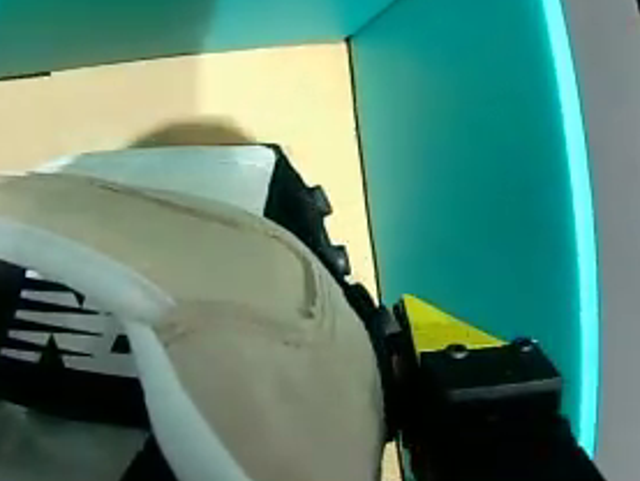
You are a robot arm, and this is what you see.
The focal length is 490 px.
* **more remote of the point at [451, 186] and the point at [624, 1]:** the point at [624, 1]
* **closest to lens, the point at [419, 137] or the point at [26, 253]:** the point at [26, 253]
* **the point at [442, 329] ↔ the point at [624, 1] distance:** 36.7 centimetres
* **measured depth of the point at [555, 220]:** 12.4 centimetres
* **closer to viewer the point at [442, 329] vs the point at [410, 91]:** the point at [442, 329]
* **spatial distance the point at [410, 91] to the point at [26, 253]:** 15.0 centimetres
